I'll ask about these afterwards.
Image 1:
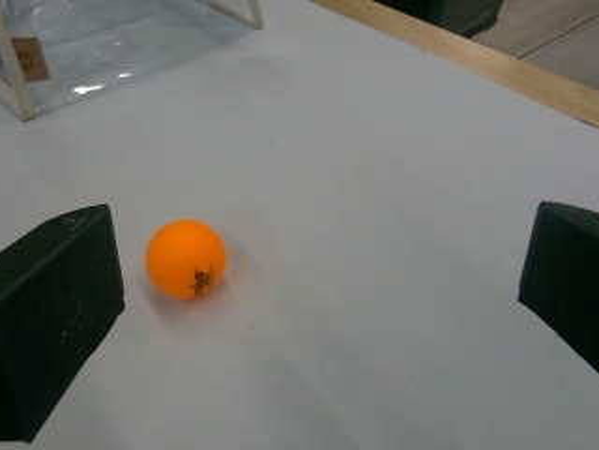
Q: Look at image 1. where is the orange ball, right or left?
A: left
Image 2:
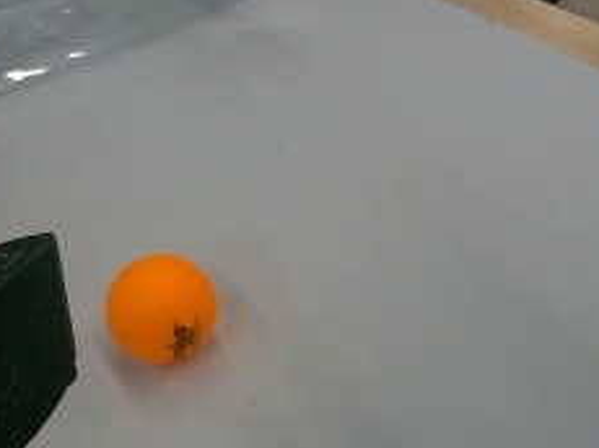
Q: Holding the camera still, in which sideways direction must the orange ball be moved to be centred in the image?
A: right
